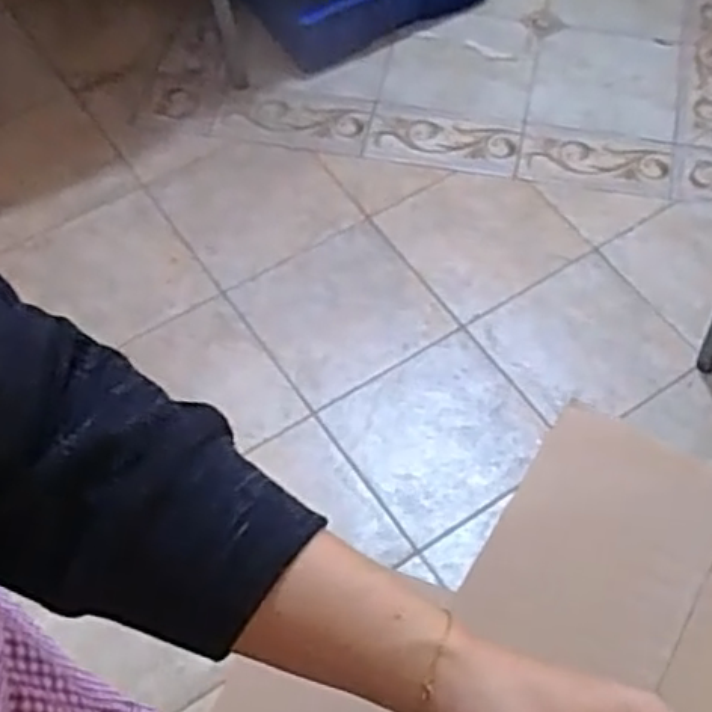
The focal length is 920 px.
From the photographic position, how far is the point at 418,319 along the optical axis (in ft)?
5.376

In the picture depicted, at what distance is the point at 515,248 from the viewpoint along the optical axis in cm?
172.8

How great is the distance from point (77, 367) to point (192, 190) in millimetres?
1575

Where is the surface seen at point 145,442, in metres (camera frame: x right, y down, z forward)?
(-0.076, 0.033, 0.355)

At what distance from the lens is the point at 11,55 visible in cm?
227.5

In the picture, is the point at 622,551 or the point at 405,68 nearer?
the point at 622,551

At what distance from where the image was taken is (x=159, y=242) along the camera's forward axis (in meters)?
1.803

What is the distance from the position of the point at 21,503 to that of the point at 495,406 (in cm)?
124.2

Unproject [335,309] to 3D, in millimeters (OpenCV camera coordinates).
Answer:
(-30, -77, 1680)

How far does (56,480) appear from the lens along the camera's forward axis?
1.152ft

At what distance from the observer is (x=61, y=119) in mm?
2165

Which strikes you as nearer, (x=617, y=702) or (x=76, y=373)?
(x=617, y=702)

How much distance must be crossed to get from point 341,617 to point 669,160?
1.696 m

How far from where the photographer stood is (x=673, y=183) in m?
1.794

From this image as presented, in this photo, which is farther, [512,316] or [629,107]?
[629,107]

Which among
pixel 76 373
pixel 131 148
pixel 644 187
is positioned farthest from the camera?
pixel 131 148

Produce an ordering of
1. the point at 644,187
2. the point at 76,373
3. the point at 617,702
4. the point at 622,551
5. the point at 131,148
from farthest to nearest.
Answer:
the point at 131,148, the point at 644,187, the point at 622,551, the point at 76,373, the point at 617,702

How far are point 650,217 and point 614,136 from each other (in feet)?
0.813

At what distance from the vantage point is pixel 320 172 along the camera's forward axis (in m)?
1.892

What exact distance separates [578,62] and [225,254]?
34.60 inches

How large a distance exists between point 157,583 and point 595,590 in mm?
230

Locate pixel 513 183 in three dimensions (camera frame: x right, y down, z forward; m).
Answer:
(0.316, -0.338, 1.834)

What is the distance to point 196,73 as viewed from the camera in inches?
81.24
